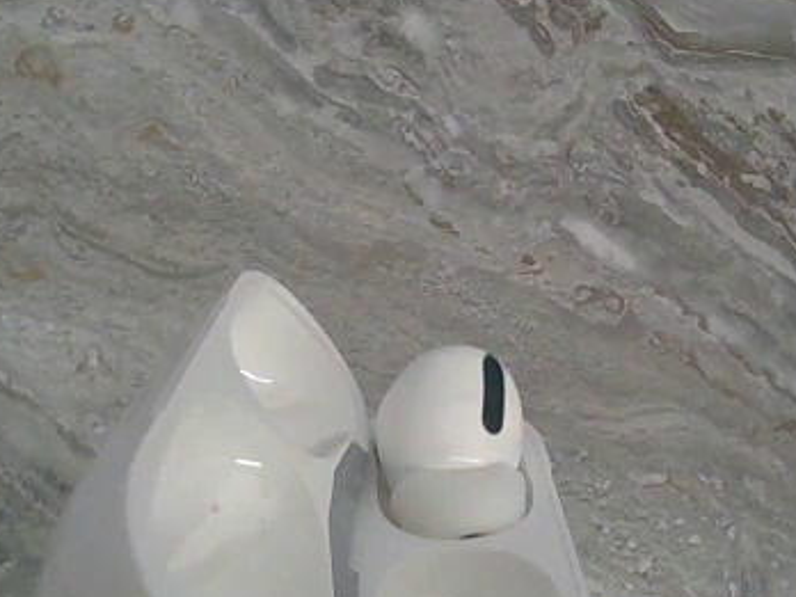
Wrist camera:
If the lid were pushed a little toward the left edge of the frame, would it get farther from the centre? Yes
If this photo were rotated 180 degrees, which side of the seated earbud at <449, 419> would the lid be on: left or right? Right
